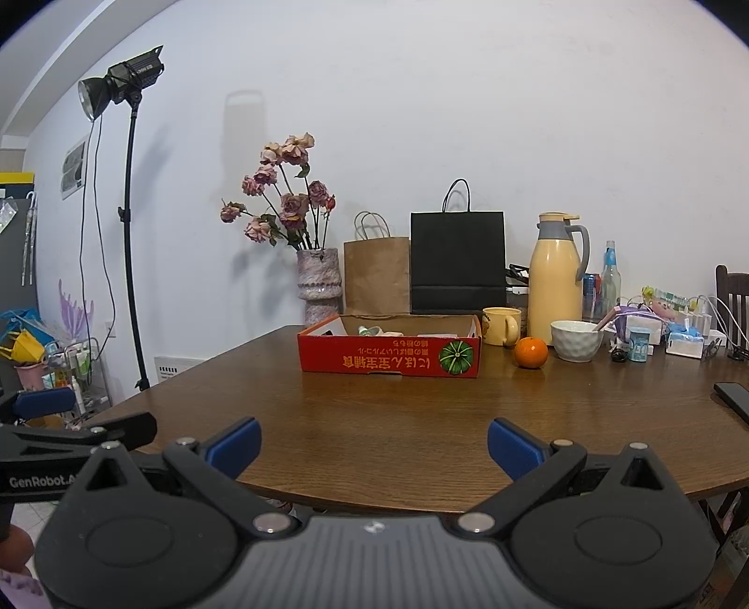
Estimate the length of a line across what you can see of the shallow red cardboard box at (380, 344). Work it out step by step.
Actual span ≈ 32.5 cm
Edge pixels: (298, 344), (479, 346)
Apparent span = √((479 - 298)² + (346 - 344)²) = 181 px
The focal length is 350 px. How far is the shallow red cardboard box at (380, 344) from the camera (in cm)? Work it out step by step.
Distance = focal length × actual span / apparent span = 350 × 32.5 / 181 = 62.8 cm
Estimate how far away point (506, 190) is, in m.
0.91
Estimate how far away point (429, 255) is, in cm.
90.8
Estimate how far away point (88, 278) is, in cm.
146.4
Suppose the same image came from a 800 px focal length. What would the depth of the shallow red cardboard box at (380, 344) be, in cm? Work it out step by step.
Distance = focal length × actual span / apparent span = 800 × 32.5 / 181 = 143.6 cm
